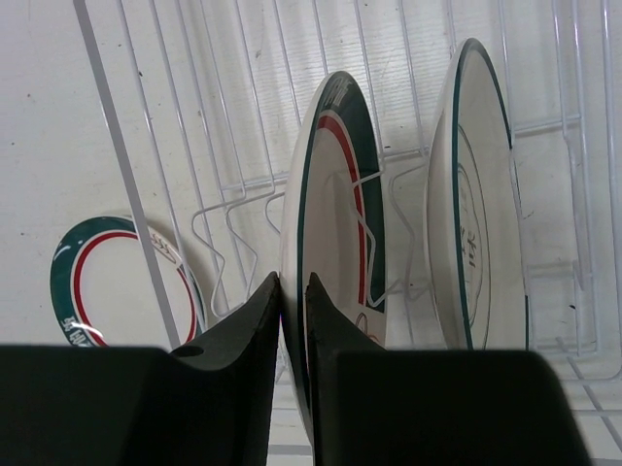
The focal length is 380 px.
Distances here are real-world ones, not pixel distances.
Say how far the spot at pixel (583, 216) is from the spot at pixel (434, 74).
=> about 0.154 m
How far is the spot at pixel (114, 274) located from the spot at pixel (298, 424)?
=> about 0.260 m
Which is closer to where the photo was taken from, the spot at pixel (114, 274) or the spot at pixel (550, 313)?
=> the spot at pixel (550, 313)
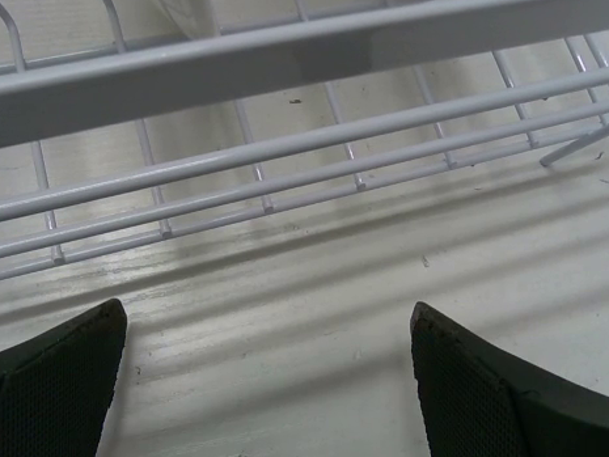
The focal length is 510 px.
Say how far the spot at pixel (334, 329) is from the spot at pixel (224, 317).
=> about 0.035 m
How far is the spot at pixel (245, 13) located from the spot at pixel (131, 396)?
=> about 0.145 m
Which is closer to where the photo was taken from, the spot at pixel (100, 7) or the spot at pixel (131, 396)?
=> the spot at pixel (131, 396)
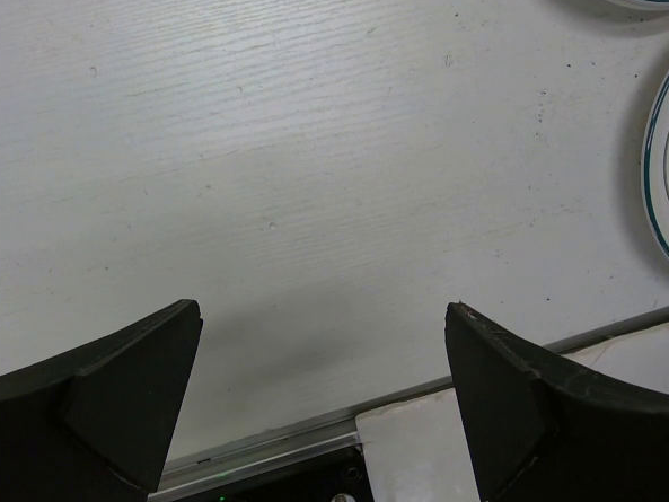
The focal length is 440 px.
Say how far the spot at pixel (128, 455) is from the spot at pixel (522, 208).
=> about 0.264 m
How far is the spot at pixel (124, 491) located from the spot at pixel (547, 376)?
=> about 0.095 m
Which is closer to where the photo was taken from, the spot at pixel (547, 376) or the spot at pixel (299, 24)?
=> the spot at pixel (547, 376)
